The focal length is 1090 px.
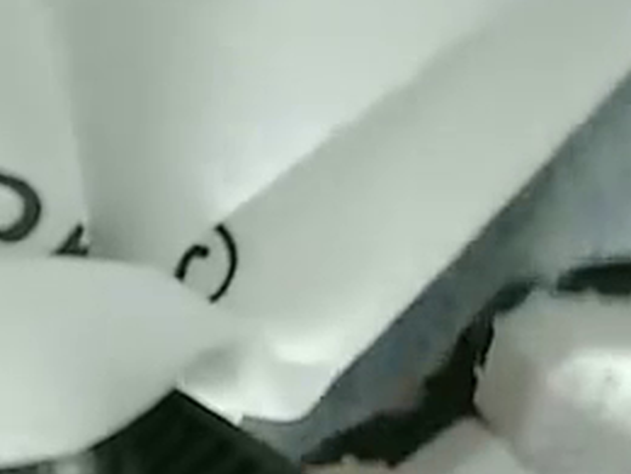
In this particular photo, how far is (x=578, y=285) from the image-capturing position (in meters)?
0.21

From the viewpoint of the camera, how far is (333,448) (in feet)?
0.71

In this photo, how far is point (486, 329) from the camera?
21.4 cm

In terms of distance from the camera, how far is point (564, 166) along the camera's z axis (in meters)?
0.18

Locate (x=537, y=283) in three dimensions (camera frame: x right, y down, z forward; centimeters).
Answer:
(3.9, 0.8, 20.5)

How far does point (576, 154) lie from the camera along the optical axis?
0.18m

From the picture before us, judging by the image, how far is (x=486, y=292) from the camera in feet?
0.63

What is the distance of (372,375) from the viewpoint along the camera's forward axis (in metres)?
0.20

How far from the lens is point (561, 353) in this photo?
0.676 ft

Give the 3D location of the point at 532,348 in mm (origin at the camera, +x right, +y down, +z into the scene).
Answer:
(39, 20, 208)

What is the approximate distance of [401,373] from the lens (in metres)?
0.20
